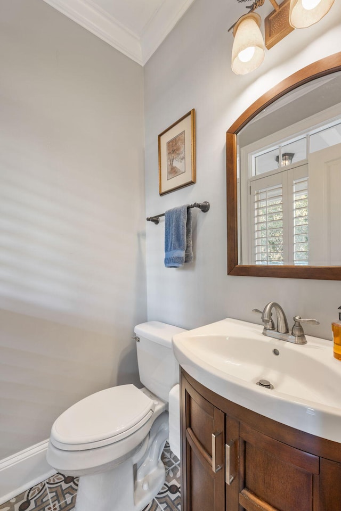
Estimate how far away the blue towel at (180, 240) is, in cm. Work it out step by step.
Endpoints: (179, 207), (178, 267)
Actual size: about 34.1 cm
Size in the image = sqrt((179 - 178)^2 + (267 - 207)^2) = 60 px
Focal length: about 220 px
Distance = focal length * actual size / size in the image = 220 * 34.1 / 60 = 125.0 cm
